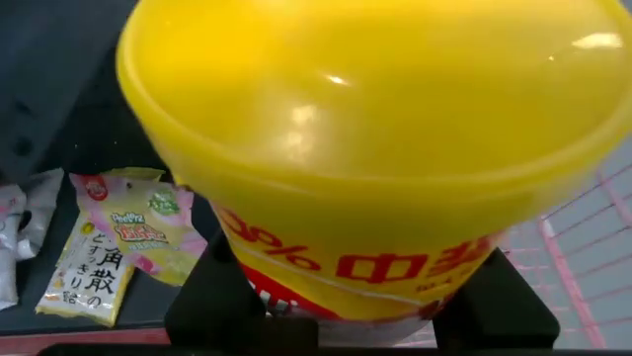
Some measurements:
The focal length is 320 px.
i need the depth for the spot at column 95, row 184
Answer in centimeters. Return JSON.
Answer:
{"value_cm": 39.2}
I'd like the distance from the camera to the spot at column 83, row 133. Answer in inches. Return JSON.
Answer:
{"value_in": 21.8}
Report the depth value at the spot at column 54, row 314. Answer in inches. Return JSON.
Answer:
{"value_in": 19.3}
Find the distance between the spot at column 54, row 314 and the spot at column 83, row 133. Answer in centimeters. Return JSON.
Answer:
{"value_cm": 29.3}
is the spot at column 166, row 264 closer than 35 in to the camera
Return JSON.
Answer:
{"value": true}
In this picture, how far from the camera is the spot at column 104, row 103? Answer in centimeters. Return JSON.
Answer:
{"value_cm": 50.0}
